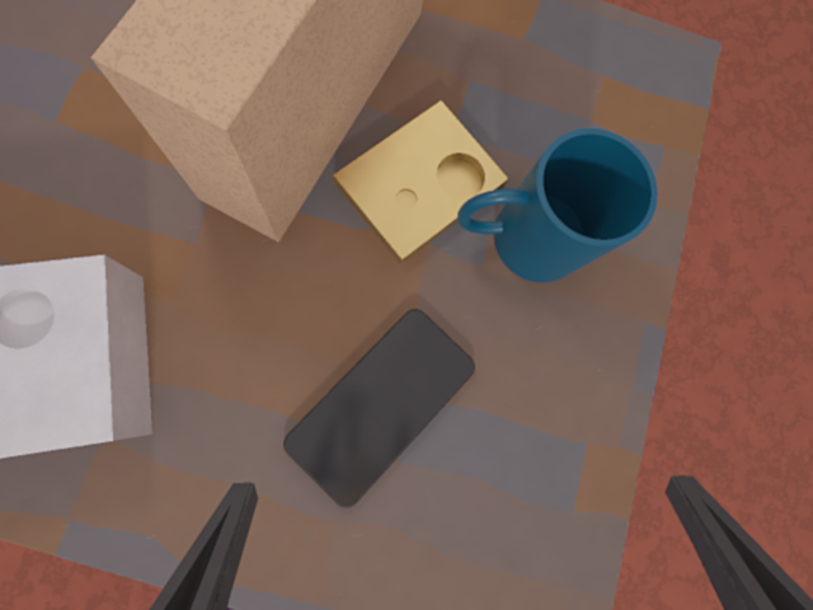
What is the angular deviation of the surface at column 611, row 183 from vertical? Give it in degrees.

0

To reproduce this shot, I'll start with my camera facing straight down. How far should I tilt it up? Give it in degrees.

13

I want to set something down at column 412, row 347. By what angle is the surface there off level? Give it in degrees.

0

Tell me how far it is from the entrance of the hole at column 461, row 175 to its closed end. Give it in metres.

0.013

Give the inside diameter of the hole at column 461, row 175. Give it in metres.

0.040

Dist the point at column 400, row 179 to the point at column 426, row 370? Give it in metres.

0.152

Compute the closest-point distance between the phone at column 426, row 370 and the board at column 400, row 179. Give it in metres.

0.038

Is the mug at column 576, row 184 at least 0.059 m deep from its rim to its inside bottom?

Yes

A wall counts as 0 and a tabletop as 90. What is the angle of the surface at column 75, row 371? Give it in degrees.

90

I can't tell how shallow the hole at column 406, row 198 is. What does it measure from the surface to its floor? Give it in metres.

0.004

